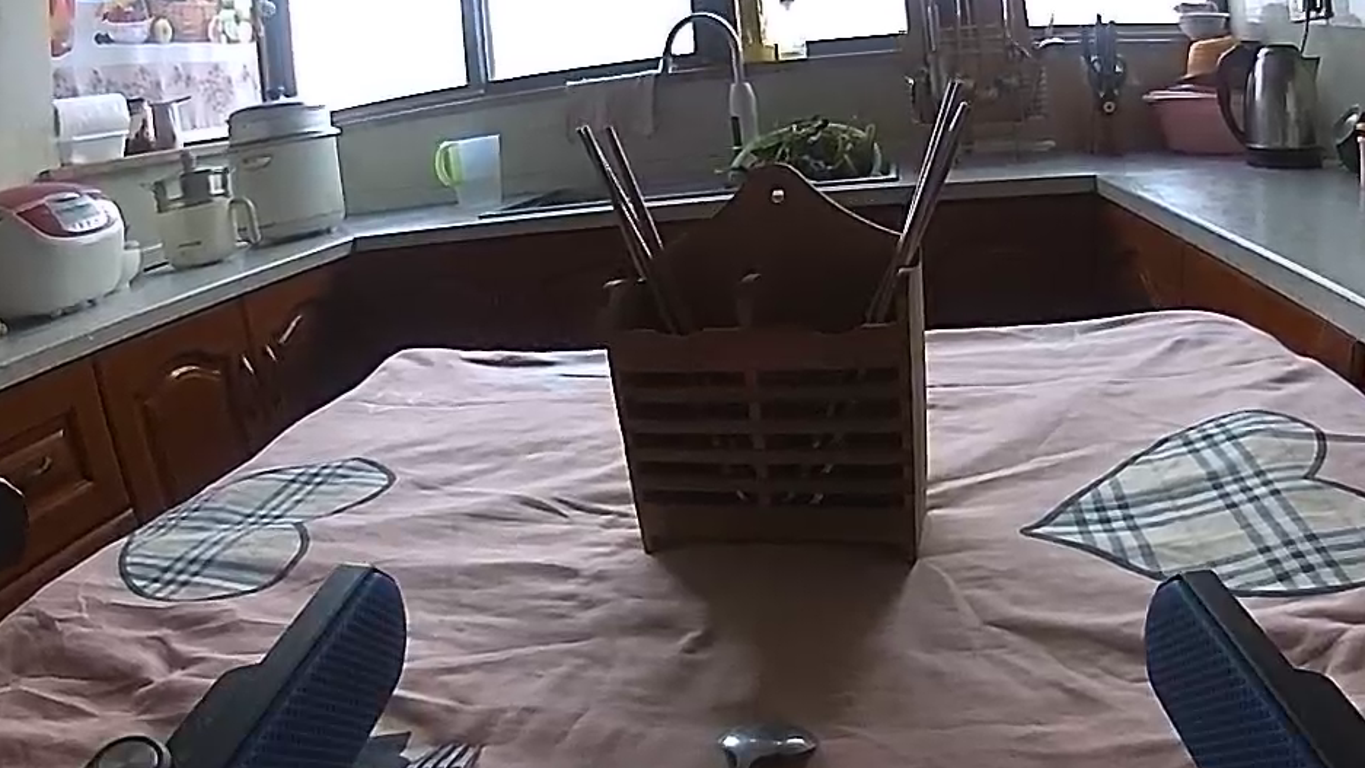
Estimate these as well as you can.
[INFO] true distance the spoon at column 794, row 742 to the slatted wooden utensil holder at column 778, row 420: 164 millimetres
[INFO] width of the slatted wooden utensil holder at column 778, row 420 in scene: 150 millimetres
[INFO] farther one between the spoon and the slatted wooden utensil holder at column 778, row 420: The slatted wooden utensil holder
